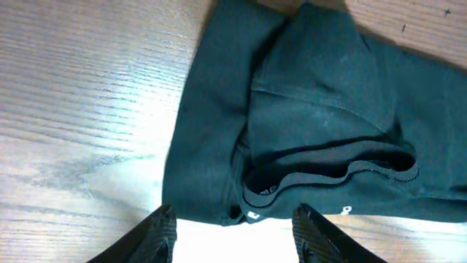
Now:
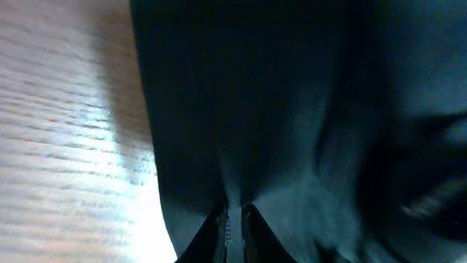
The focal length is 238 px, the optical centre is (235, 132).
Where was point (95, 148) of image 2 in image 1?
[123, 85]
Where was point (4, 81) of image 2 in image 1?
[86, 55]
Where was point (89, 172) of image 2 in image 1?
[121, 99]
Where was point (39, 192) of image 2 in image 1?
[99, 110]
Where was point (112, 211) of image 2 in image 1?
[133, 121]
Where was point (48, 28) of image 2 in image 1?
[102, 30]
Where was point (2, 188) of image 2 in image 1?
[84, 108]
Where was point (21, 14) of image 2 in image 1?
[92, 26]
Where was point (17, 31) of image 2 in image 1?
[91, 33]
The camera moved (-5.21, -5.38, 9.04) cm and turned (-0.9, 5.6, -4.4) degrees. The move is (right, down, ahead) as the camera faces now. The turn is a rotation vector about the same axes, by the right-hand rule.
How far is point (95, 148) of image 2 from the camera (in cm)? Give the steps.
Match in image 1: (123, 85)
Lens distortion: small
Corrected for the turn = (123, 85) rotated by (0.9, -5.6, 4.4) degrees = (97, 69)
Disparity in y = 69 - 148 = -79 px
Pixels from centre = 69 - 132 = -63 px
Depth = (focal length * move down - pixels from centre * move ahead) / disparity = (238 * (-5.38) - (-63) * 9.04) / (-79) = (-1280.44 - (-569.52)) / (-79) = -710.92 / (-79) = 9.0 cm
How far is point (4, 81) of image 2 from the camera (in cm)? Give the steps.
Match in image 1: (86, 55)
Lens distortion: small
Corrected for the turn = (86, 55) rotated by (0.9, -5.6, 4.4) degrees = (58, 32)
Disparity in x = 58 - 4 = 54 px
Pixels from centre = 58 - 235 = -177 px
Depth = (focal length * move right - pixels from centre * move ahead) / disparity = (238 * (-5.21) - (-177) * 9.04) / 54 = (-1239.98 - (-1600.08)) / 54 = 360.1 / 54 = 6.7 cm
